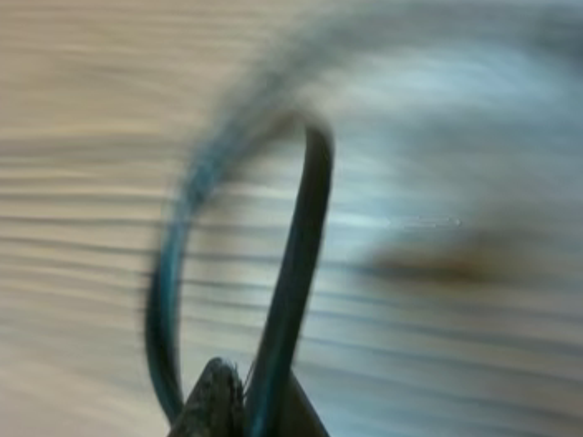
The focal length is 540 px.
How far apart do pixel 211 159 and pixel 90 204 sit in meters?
0.057

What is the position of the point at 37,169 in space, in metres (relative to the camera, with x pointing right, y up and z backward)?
(-0.106, 0.020, -0.217)

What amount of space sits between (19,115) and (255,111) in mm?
108

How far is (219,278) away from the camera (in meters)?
0.193

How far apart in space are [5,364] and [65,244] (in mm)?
65

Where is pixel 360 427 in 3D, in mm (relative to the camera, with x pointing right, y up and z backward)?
(22, -68, -180)

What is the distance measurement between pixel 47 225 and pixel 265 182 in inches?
3.90

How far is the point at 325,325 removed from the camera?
0.181 meters

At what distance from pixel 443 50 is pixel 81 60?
13.6cm

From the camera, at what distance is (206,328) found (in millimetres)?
196

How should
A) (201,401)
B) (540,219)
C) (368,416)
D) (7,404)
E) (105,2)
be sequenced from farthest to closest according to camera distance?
(7,404) > (105,2) > (368,416) > (540,219) > (201,401)

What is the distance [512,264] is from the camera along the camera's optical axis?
0.529 feet

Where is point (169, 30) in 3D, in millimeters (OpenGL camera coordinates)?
(-45, 69, -192)

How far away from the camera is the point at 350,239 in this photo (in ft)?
0.579

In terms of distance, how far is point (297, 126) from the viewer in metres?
0.179

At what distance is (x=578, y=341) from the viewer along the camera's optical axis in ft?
0.515

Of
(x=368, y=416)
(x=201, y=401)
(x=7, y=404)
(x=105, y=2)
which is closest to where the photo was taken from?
(x=201, y=401)

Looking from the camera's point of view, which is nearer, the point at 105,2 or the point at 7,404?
the point at 105,2

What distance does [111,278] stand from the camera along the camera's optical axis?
20.9 cm

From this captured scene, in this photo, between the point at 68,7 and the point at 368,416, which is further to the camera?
the point at 68,7

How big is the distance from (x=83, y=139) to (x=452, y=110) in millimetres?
139

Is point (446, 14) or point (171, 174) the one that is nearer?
point (446, 14)

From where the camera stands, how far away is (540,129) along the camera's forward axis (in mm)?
156
